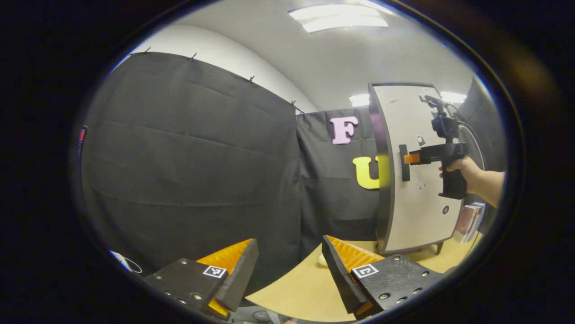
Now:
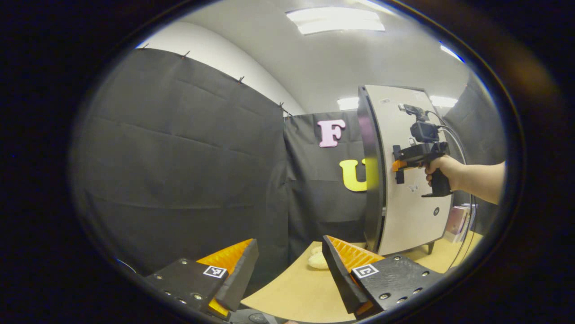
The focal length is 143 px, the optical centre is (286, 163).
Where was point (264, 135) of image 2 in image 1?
[277, 133]
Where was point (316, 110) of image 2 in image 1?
[328, 107]
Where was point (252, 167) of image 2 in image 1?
[265, 165]
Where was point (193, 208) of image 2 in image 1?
[207, 206]
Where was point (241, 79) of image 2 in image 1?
[251, 79]
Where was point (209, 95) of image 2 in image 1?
[220, 95]
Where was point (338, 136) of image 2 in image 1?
[351, 133]
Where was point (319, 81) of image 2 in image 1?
[330, 78]
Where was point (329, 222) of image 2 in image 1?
[341, 219]
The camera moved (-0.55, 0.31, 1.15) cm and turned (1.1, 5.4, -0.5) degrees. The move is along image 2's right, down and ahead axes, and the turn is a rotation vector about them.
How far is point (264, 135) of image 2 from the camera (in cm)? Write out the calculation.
Match in image 1: (277, 133)
Lens distortion: small
Corrected for the turn = (277, 133) rotated by (-1.1, -5.4, 0.5) degrees = (264, 135)
Shift in x = 264 − 264 = 0 px, too small to triangulate
Depth by eye ≈ 123.8 cm
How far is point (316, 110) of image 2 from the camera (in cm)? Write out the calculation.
Match in image 1: (328, 107)
Lens distortion: too large to triangulate
Depth by eye ≈ 371.2 cm
